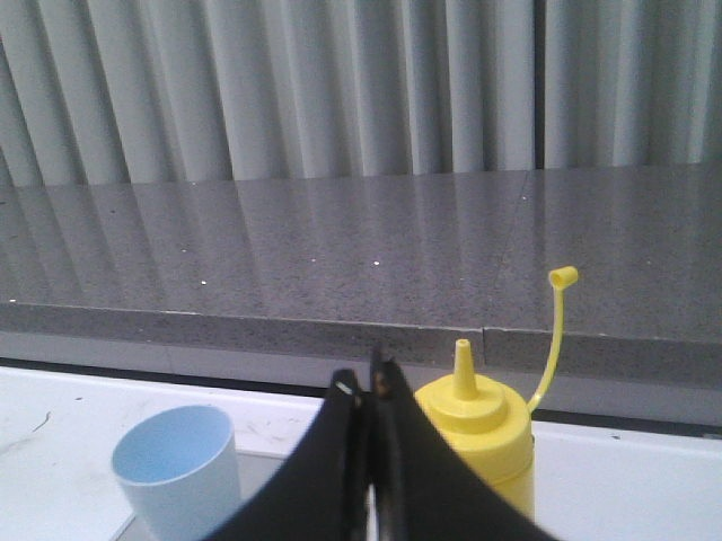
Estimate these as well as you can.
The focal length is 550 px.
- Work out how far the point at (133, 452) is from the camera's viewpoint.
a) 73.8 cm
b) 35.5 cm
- b
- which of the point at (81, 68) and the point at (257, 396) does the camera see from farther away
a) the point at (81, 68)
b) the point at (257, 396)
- a
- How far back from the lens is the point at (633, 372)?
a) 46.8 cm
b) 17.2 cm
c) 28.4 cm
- a
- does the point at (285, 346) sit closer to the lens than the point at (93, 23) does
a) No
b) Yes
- b
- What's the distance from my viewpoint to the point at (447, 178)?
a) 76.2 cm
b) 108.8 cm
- b
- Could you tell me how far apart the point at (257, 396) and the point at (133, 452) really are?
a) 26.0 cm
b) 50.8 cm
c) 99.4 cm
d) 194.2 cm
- a
